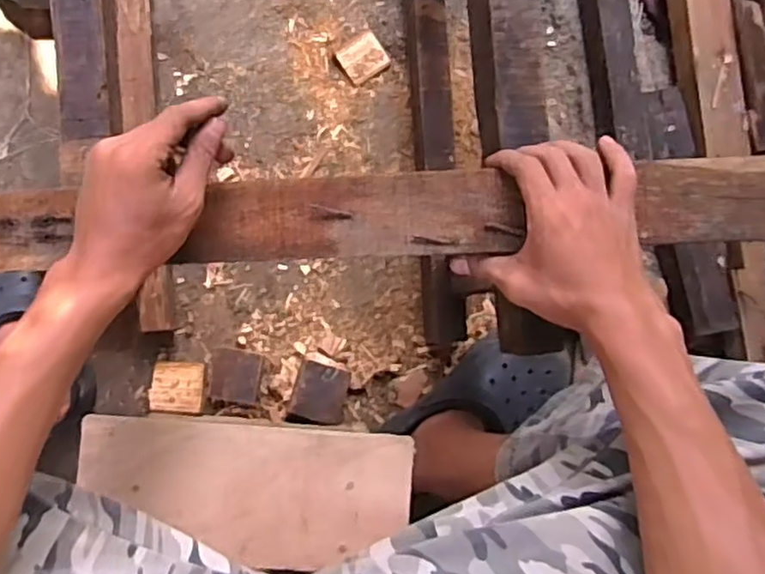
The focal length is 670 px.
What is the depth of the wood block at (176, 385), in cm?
80.8
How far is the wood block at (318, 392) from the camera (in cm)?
80.7
